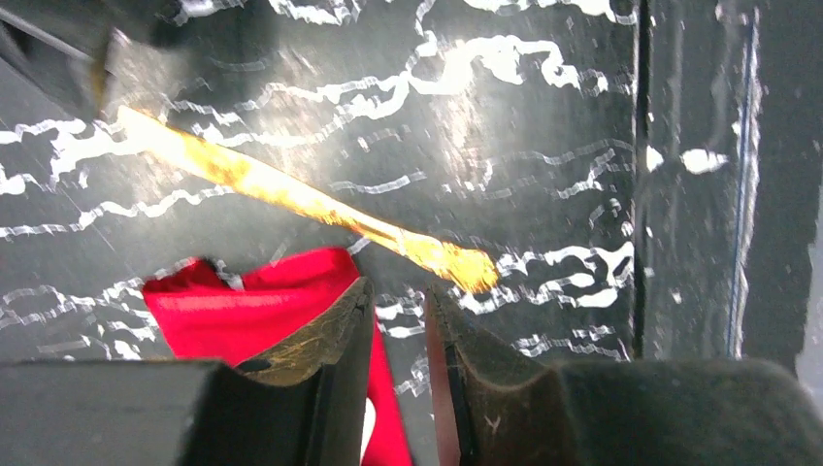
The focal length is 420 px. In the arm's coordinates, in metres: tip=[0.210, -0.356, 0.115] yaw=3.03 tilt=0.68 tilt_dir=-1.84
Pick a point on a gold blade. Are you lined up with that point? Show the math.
Gold blade: at (218, 164)
Spot straight below the gripper: (378, 232)
Gap right in the image: about -0.087 m
Gap up in the image: about 0.040 m
Image right, in the arm's axes = (cos(yaw), sin(yaw)) = (cos(3.03), sin(3.03)) = (-0.994, 0.111)
Image up, in the arm's axes = (-sin(yaw), cos(yaw)) = (-0.111, -0.994)
Move = gap right * image right + gap up * image up = -0.087 * (-0.994, 0.111) + 0.040 * (-0.111, -0.994) = (0.082, -0.049) m
Goal = tip + move = (0.210, -0.356) + (0.082, -0.049) = (0.292, -0.405) m
Distance to move = sqrt(0.082^2 + (-0.049)^2) = 0.096 m
Lined up (within 0.02 m)? 0.096 >= 0.02, so no
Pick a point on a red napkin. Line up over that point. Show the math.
Red napkin: at (221, 322)
Spot straight below the gripper: (378, 232)
Gap right in the image: about -0.081 m
Gap up in the image: about -0.037 m
Image right, in the arm's axes = (cos(yaw), sin(yaw)) = (cos(3.03), sin(3.03)) = (-0.994, 0.111)
Image up, in the arm's axes = (-sin(yaw), cos(yaw)) = (-0.111, -0.994)
Move = gap right * image right + gap up * image up = -0.081 * (-0.994, 0.111) + (-0.037) * (-0.111, -0.994) = (0.085, 0.028) m
Goal = tip + move = (0.210, -0.356) + (0.085, 0.028) = (0.295, -0.328) m
Distance to move = sqrt(0.085^2 + 0.028^2) = 0.089 m
Lined up to begin with (within 0.02 m)? 0.089 >= 0.02, so no
